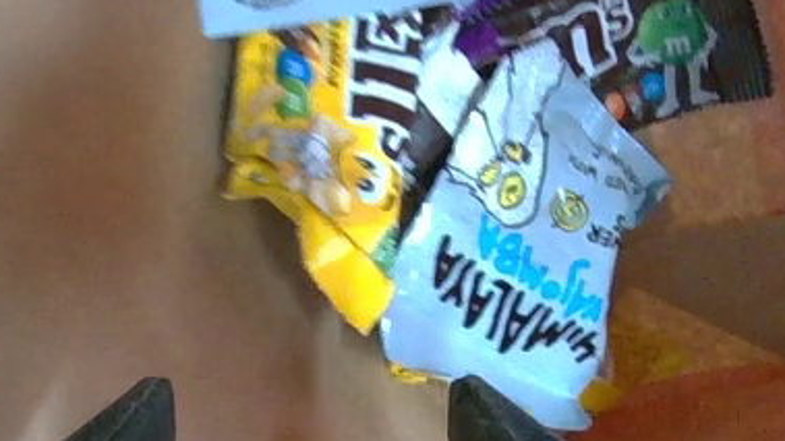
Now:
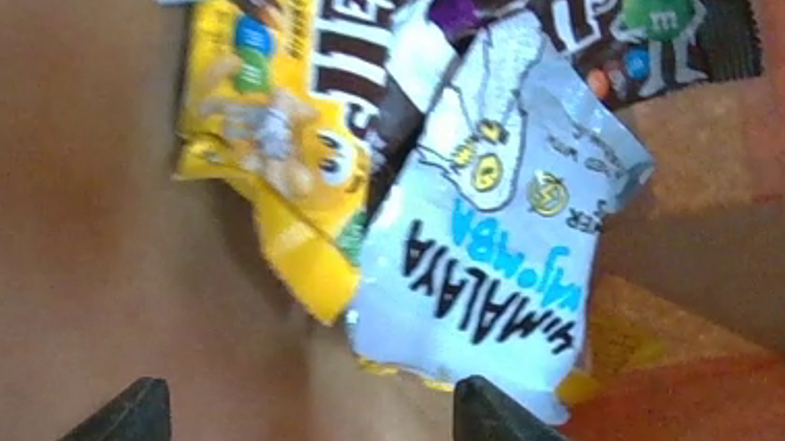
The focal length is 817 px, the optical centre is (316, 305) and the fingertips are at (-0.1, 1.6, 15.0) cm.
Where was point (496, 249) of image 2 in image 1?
[521, 263]
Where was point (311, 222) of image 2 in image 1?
[350, 238]
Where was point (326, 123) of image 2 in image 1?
[362, 145]
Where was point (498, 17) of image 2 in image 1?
[520, 45]
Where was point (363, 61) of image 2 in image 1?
[395, 87]
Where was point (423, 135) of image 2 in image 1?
[451, 156]
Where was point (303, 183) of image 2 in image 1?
[342, 201]
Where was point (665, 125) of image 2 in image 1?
[681, 144]
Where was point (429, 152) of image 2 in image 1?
[457, 171]
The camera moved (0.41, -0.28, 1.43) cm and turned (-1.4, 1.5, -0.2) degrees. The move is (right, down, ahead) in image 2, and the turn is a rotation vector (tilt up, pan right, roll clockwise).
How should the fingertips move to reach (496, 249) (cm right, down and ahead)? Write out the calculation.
Same point in image 1: (521, 263)
Lens distortion: small
Without the rotation = (521, 263) rotated by (1.4, -1.5, 0.2) degrees = (499, 244)
Disparity in y = 244 - 249 = -5 px, too small to triangulate
Depth ≈ 23.3 cm
Right of the camera = (x - centre x) * depth / focal length = (496 - 316) * 23.3 / 817 = 5.1 cm
Down from the camera = (y - centre y) * depth / focal length = (249 - 305) * 23.3 / 817 = -1.6 cm
Offset = (right, down, depth) - fingertips = (5.1, -1.6, 23.3) - (-0.1, 1.6, 15.0) = (5.2, -3.2, 8.3) cm
Would closing now pinch that exact spot? no
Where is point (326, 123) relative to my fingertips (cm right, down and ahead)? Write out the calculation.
Same point in image 1: (362, 145)
Lens distortion: small, but the shift is too small to rely on once the turn is undone
Depth ≈ 18.9 cm
Right of the camera = (x - centre x) * depth / focal length = (326 - 316) * 18.9 / 817 = 0.2 cm
Down from the camera = (y - centre y) * depth / focal length = (123 - 305) * 18.9 / 817 = -4.2 cm
Offset = (right, down, depth) - fingertips = (0.2, -4.2, 18.9) - (-0.1, 1.6, 15.0) = (0.3, -5.8, 3.9) cm
Would closing now pinch that exact spot? no
